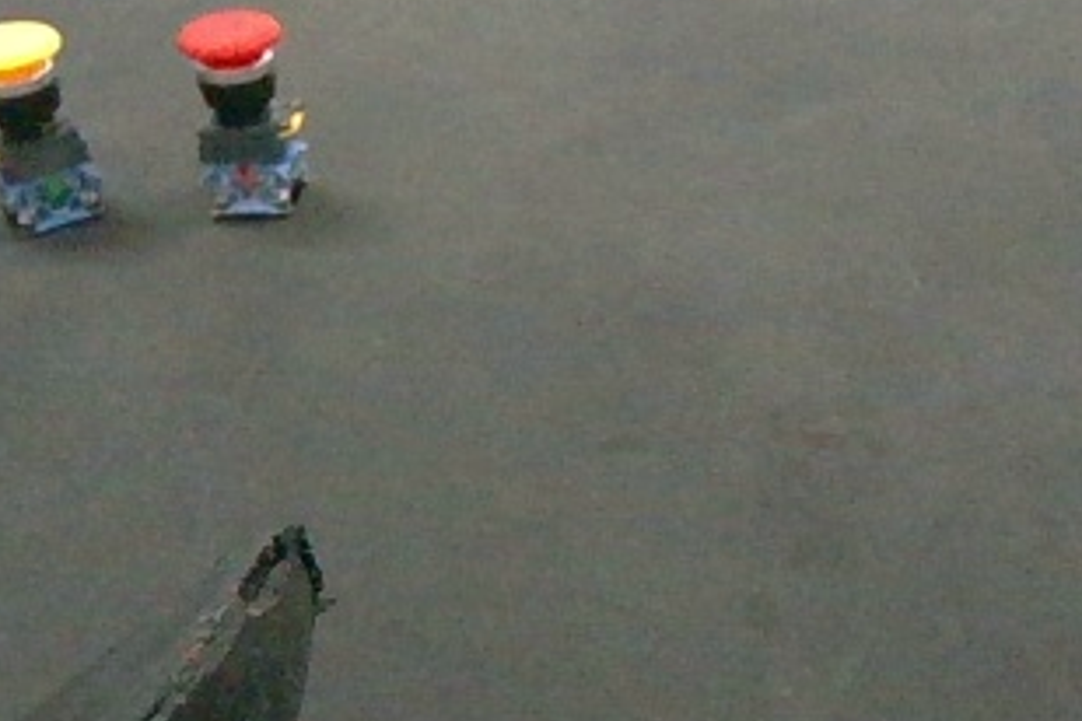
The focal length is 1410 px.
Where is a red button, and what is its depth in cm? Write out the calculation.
Pixel: (222, 40)
Opposite edges: (180, 47), (281, 33)
Size in pixels = sqrt((281 - 180)**2 + (47 - 33)**2) = 102 px
Actual size ~ 3.7 cm
Depth = focal length * actual size / size in pixels = 1410 * 3.7 / 102 = 51.1 cm
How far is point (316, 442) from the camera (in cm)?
45.0
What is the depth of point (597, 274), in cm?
54.0
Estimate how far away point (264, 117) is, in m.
0.554
